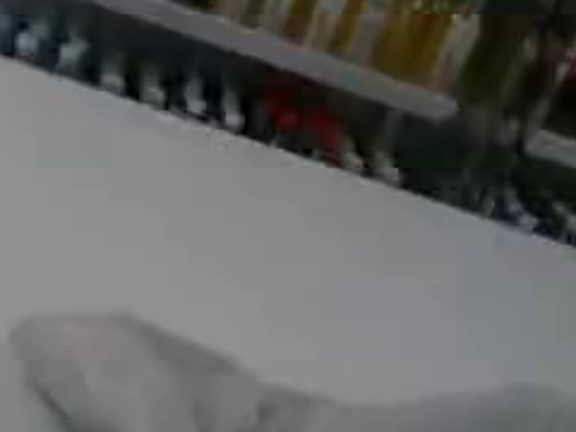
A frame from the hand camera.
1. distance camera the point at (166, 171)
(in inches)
18.7 in
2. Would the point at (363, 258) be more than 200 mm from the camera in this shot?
yes
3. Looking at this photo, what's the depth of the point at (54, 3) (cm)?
143.0 cm
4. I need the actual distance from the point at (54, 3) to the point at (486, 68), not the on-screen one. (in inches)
29.5 in
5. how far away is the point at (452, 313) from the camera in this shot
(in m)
0.462 m
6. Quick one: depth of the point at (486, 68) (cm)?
136.8 cm
